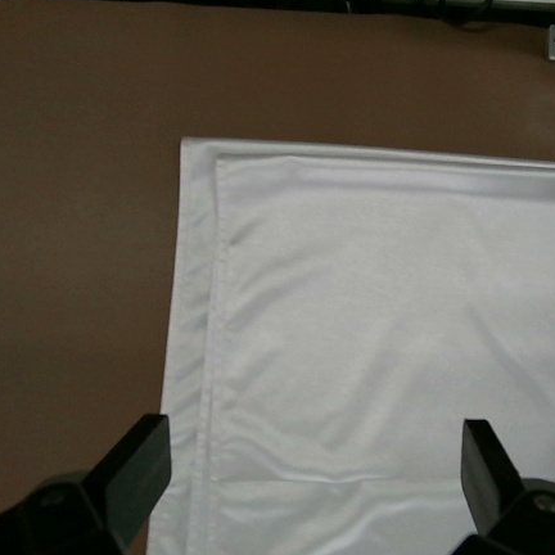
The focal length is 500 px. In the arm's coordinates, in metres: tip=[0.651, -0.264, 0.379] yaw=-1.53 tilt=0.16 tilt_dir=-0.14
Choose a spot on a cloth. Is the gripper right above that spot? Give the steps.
Cloth: pixel (371, 298)
Spot straight below the gripper: (330, 334)
Offset right in the picture ≈ 0.047 m
Offset up in the picture ≈ 0.038 m
Picture right, in the arm's axes = (cos(yaw), sin(yaw)) = (cos(-1.53), sin(-1.53)) = (0.041, -0.999)
Picture up, in the arm's axes = (-sin(yaw), cos(yaw)) = (0.999, 0.041)
Move = offset right × picture right + offset up × picture up = 0.047 × (0.041, -0.999) + 0.038 × (0.999, 0.041) = (0.040, -0.045) m
Target = tip + move = (0.651, -0.264) + (0.040, -0.045) = (0.691, -0.309) m
Distance to move = √(0.040² + (-0.045)²) = 0.060 m
Lined up (within 0.02 m)? 0.060 ≥ 0.02, so no
